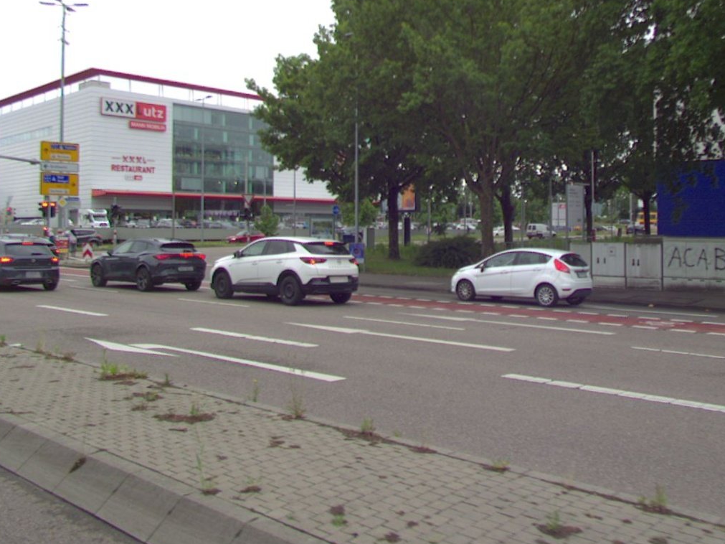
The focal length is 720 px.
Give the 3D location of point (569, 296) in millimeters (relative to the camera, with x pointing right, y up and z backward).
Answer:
(5043, -565, -17189)

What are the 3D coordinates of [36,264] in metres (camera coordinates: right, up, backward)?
(-8.85, 0.24, -20.21)

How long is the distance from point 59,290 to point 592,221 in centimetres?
3464

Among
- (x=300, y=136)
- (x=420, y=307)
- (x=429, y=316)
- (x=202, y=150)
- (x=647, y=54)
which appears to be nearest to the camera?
(x=429, y=316)

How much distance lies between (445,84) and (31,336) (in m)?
15.0

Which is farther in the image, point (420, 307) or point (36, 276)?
point (36, 276)

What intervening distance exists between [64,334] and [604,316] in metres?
10.6

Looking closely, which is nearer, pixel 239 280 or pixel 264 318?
pixel 264 318

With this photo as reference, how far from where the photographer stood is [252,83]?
1424 inches

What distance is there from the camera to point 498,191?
88.7 feet

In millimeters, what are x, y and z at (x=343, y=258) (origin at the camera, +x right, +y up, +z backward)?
(-436, 339, -17058)

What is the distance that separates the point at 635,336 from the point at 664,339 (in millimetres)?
771

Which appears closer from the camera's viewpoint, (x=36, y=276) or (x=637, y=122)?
(x=36, y=276)

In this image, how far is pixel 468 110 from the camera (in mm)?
28156

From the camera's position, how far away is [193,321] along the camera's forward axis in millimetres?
13660

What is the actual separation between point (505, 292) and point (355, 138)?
14.3 m

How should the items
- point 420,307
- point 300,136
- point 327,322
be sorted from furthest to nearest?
point 300,136 > point 420,307 > point 327,322

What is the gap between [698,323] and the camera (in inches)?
558

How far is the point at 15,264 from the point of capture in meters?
19.8

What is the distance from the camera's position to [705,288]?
20.7m

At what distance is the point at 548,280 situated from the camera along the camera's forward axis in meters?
17.6

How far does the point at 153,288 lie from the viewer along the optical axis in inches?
821

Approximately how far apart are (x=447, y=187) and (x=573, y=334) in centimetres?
3213
